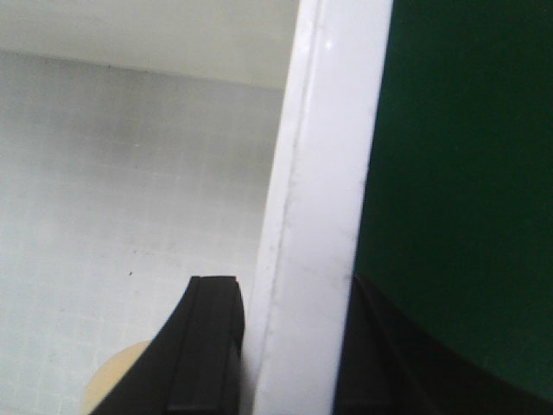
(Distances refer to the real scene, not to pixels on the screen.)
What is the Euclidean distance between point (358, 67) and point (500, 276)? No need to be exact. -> approximately 301 millimeters
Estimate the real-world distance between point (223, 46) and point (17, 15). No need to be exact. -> approximately 126 millimeters
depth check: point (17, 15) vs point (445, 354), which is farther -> point (17, 15)
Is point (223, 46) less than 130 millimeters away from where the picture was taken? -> no
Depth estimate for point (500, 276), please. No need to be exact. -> approximately 334 millimeters
